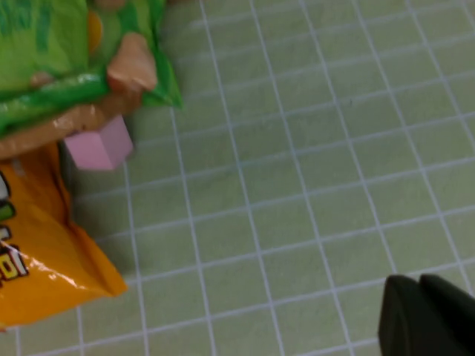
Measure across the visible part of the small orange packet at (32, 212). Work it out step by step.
Physical size: about 12.4 cm
Edges: (15, 159), (64, 310)
Apparent size = sqrt((64 - 15)^2 + (310 - 159)^2) = 159 px
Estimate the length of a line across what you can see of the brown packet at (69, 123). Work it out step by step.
Physical size: about 1.6 cm
Edges: (65, 112), (73, 134)
Apparent size = sqrt((73 - 65)^2 + (134 - 112)^2) = 23 px
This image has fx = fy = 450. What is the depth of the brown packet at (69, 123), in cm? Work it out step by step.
Depth = focal length * physical size / apparent size = 450 * 1.6 / 23 = 31.3 cm
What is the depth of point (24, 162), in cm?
35.7
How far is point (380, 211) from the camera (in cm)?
36.9
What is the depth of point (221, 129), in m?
0.402
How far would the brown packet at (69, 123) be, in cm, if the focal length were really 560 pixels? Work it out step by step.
Depth = focal length * physical size / apparent size = 560 * 1.6 / 23 = 39.0 cm
